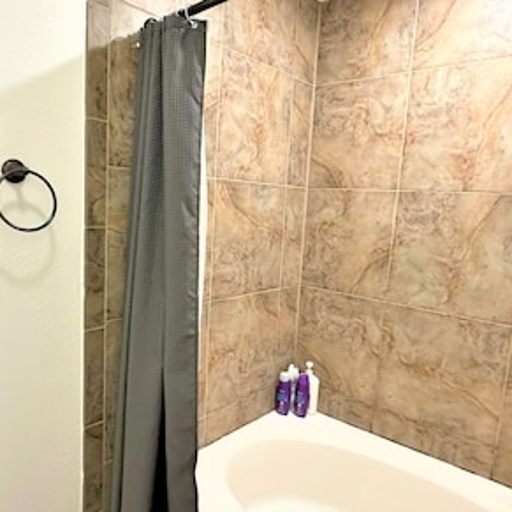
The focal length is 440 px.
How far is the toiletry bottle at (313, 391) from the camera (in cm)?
199.4
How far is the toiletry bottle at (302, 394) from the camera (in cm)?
198.7
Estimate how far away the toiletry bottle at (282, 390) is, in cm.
200.0
